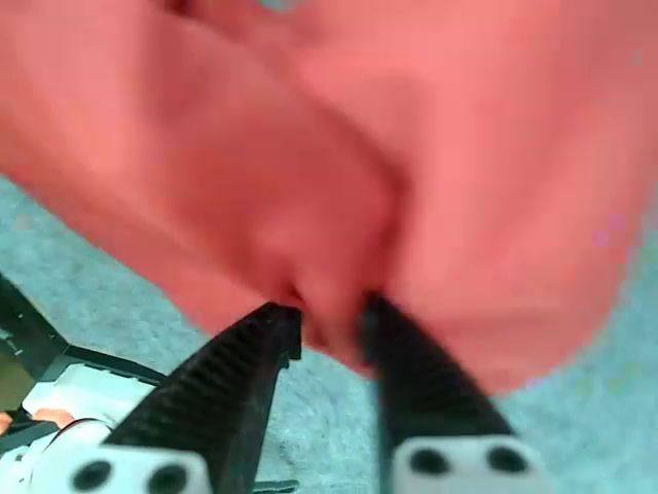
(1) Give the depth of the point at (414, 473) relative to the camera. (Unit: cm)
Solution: 7.3
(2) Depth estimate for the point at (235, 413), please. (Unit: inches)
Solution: 3.5
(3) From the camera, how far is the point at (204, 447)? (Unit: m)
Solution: 0.081
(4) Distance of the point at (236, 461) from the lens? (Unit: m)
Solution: 0.086
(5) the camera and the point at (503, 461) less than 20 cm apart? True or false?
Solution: True.
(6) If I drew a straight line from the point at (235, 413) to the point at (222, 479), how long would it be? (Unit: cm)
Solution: 1.4
